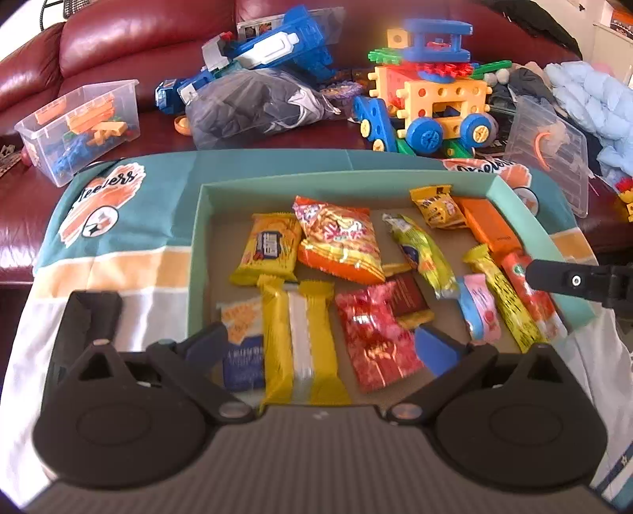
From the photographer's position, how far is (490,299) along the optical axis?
0.828 ft

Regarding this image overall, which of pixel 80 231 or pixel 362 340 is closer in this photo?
pixel 362 340

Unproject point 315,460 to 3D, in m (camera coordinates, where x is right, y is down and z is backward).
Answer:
(-0.001, 0.039, -0.045)

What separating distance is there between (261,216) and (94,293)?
0.20 m

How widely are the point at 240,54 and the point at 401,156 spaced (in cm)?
46.9

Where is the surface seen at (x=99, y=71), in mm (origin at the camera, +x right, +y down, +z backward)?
(-758, -628, -646)

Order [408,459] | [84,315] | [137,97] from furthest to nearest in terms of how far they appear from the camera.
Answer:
[137,97]
[84,315]
[408,459]

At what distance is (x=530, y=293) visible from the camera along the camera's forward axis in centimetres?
25.9

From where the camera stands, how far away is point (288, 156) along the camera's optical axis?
1.338ft

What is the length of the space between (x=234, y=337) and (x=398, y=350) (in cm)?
13.1

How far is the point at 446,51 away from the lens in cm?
38.1

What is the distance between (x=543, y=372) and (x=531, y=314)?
0.767ft

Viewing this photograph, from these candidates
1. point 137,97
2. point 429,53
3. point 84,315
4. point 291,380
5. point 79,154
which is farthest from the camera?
point 137,97

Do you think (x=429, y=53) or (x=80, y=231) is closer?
(x=80, y=231)

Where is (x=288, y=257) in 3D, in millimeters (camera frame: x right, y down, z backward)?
(-29, 4, -268)

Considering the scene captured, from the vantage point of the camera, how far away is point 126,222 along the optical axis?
313mm

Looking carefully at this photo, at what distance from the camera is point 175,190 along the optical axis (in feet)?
1.15

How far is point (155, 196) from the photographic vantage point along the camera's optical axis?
1.127 feet

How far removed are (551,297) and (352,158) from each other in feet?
1.09

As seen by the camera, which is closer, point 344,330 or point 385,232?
point 344,330

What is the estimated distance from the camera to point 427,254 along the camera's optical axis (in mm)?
273

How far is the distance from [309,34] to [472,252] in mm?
587

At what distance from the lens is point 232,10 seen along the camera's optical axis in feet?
2.16
